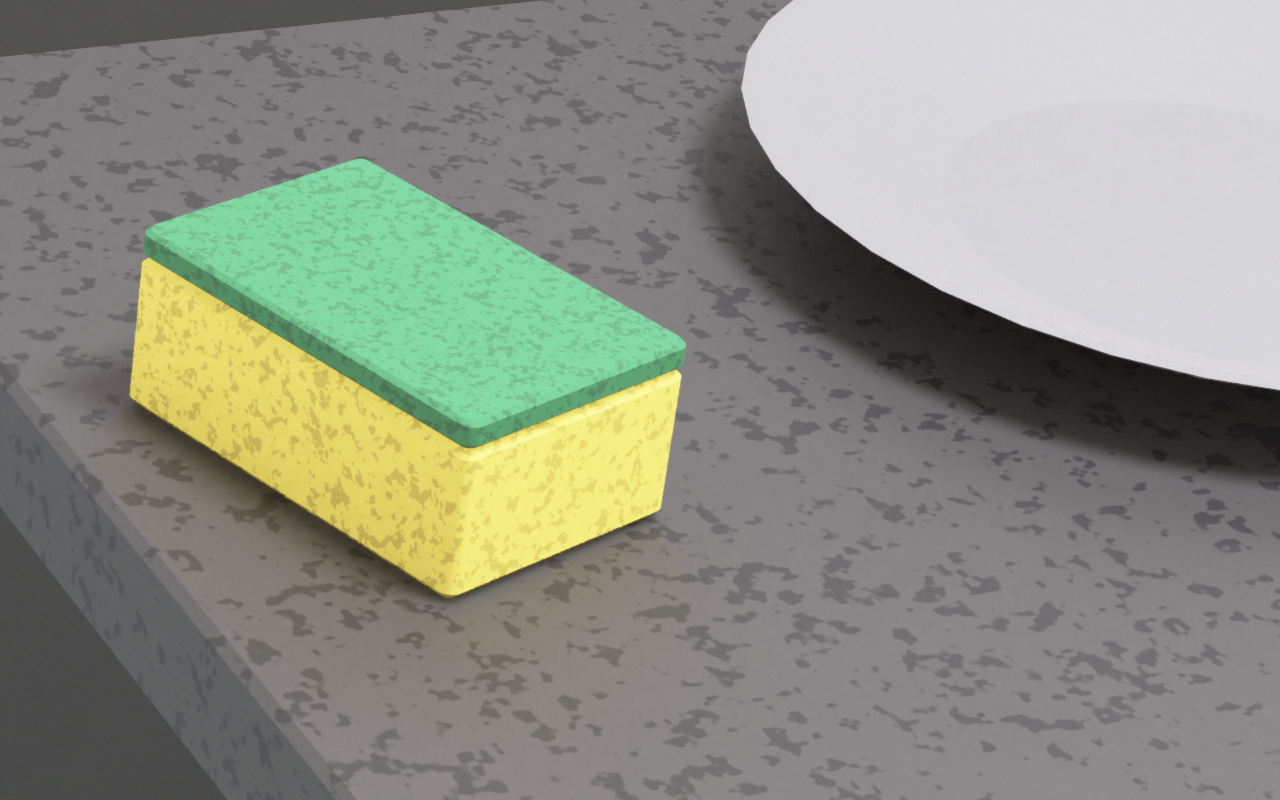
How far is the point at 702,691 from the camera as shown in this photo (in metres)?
0.88

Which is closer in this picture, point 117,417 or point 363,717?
point 363,717

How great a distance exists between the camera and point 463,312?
91.7 centimetres

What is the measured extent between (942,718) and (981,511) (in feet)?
0.26

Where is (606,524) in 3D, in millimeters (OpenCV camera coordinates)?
(-6, 24, 924)

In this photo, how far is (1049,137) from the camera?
3.627 feet

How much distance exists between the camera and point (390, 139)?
1.07 meters

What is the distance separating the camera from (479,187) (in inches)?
41.44

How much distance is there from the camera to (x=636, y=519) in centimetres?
93.1

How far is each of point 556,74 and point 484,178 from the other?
2.38 inches

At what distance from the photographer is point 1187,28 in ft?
3.77

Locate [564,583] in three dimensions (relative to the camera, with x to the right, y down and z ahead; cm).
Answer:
(-1.4, 3.5, 91.0)

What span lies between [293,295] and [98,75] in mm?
180

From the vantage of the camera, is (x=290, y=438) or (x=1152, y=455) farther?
(x=1152, y=455)

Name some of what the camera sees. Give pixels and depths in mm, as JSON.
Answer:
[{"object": "sponge", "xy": [405, 373], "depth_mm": 892}]

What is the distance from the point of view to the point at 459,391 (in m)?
0.89

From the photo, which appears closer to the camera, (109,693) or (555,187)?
(555,187)

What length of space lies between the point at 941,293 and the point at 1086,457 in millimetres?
71
